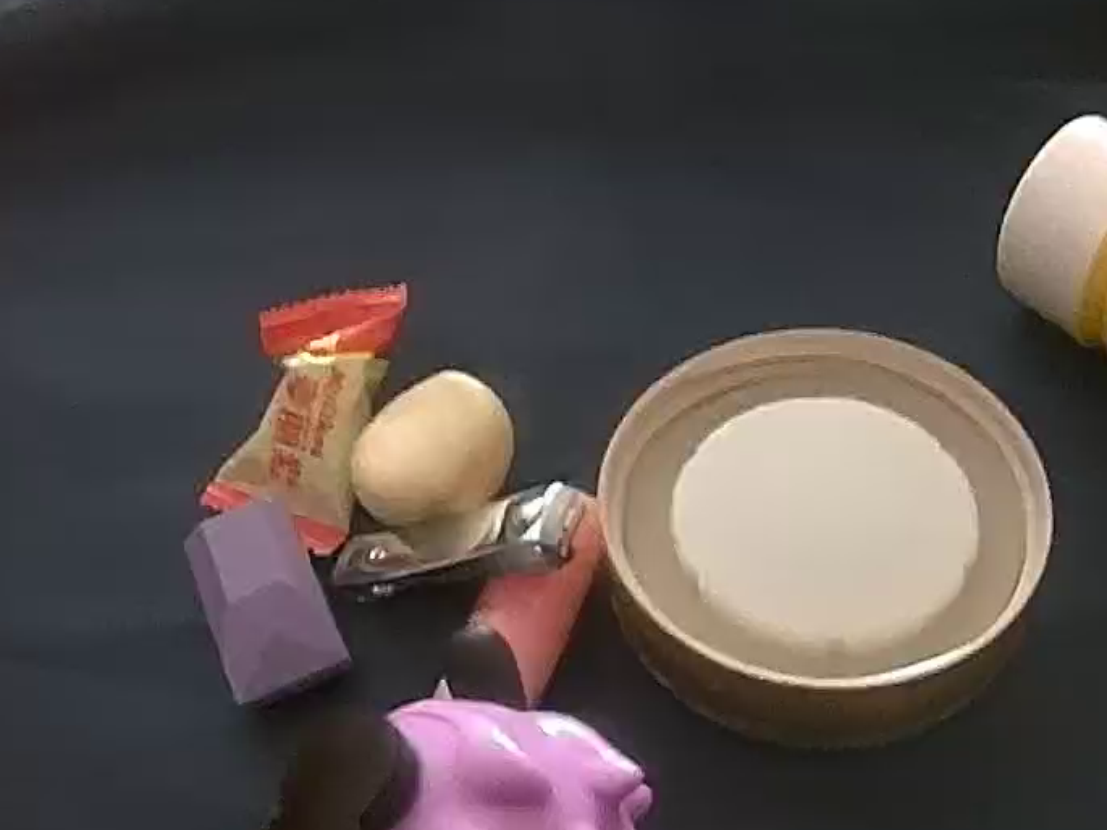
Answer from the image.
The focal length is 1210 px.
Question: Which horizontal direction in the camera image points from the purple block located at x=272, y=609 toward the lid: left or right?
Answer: right

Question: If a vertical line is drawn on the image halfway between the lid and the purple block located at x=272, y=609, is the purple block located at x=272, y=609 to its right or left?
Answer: left

